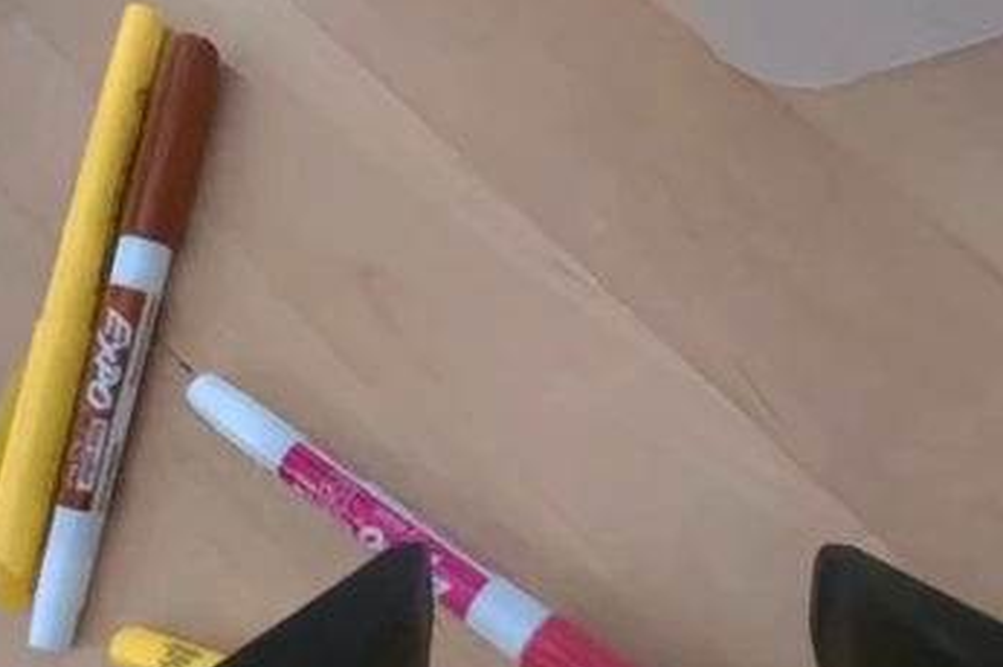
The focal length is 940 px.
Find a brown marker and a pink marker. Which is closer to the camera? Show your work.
Brown marker: at (166, 175), depth ≈ 20.3 cm
Pink marker: at (563, 659), depth ≈ 16.4 cm
Comparison: 16.4 < 20.3
Answer: pink marker
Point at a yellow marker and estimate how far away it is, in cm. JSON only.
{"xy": [10, 503], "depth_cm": 19.9}
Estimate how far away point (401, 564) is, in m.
0.096
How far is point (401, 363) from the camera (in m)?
0.189
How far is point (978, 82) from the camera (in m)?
0.165
